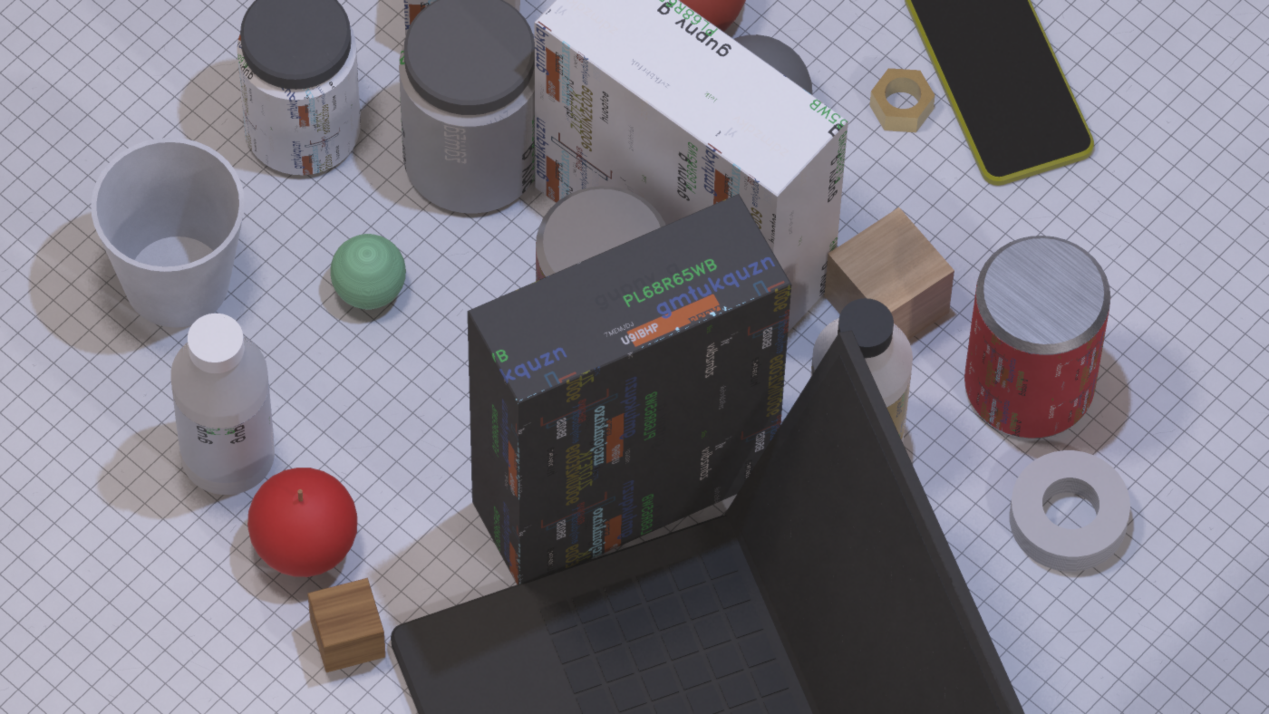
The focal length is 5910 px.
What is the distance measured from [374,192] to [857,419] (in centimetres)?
39.0

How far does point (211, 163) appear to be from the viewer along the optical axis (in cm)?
330.1

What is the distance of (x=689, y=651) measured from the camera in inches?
127.60

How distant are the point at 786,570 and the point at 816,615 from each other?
0.036 m

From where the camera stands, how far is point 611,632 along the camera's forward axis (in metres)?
3.246

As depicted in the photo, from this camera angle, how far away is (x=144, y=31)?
3436 mm

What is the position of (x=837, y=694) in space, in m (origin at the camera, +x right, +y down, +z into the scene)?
(0.110, 0.183, 3.197)

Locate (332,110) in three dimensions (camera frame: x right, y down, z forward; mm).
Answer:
(-171, -139, 3334)

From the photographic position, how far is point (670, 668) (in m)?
3.237

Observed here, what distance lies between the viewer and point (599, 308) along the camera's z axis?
309.7cm

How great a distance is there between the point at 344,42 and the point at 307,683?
361 millimetres

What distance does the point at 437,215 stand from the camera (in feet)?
11.094

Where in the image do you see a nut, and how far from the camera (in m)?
[906,85], 3.415 m

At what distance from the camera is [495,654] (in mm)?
3240

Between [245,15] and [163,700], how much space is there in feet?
1.277

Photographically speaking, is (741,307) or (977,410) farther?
(977,410)
